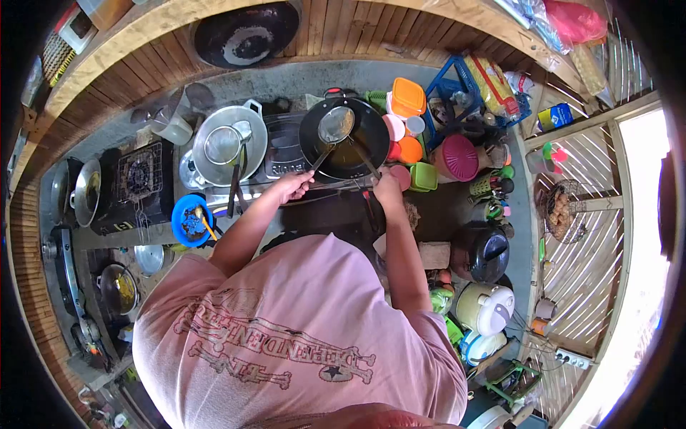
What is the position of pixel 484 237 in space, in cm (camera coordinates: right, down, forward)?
(61.6, 13.1, 78.9)

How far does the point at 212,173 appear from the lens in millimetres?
717

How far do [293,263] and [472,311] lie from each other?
961 millimetres

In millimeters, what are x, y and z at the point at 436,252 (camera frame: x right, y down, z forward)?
(441, 210, 933)

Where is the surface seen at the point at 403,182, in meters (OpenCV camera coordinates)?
(0.270, -0.102, 0.909)

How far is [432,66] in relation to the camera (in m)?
0.766

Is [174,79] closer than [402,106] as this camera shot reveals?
Yes

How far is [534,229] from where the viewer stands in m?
0.744

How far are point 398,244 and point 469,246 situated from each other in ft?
1.649

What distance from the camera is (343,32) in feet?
1.850

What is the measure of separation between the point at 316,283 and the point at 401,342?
15.3 centimetres

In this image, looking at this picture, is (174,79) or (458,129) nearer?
(174,79)

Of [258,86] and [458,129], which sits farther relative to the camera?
[458,129]

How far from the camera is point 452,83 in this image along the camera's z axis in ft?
2.773

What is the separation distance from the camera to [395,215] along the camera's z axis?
1.829 ft

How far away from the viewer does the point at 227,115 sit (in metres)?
0.682

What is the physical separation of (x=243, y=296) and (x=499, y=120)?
1.214 meters

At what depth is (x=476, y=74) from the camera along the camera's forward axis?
1.916 feet

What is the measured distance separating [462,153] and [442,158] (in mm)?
110

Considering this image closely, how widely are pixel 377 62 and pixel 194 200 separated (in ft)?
3.206

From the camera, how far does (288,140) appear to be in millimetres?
961

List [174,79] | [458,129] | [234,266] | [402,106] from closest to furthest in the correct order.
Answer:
[234,266] < [174,79] < [402,106] < [458,129]

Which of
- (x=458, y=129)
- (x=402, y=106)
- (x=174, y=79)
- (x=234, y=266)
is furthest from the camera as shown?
(x=458, y=129)
